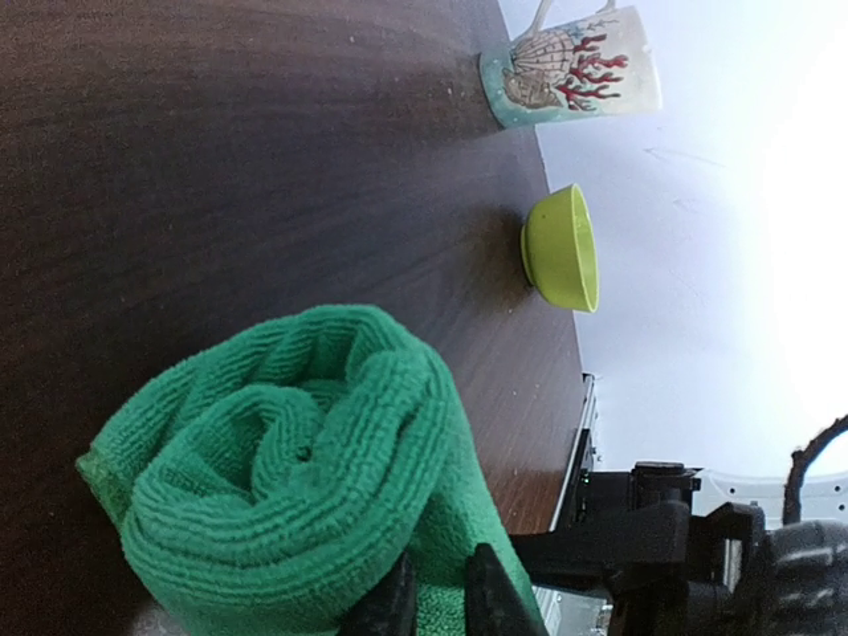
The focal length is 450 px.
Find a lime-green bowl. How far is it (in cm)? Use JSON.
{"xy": [558, 241], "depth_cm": 32.9}
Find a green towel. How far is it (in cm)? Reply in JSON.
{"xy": [269, 476], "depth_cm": 6.9}
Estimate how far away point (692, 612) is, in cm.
9.8
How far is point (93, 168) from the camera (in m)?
0.08
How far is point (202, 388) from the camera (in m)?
0.08
